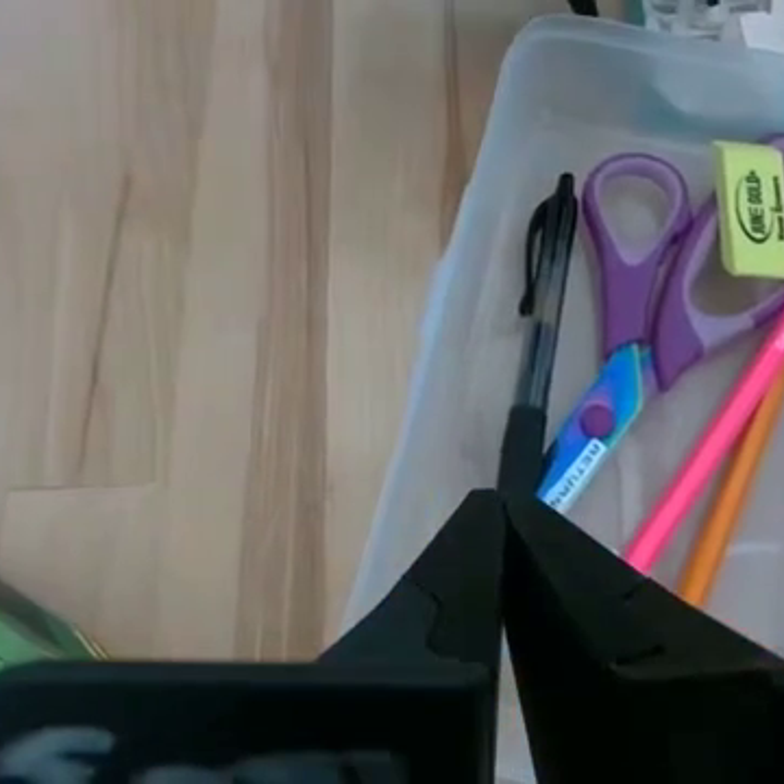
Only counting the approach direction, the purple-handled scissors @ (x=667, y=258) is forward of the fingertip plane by 5.0 in.
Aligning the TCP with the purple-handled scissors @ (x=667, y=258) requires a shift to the right.
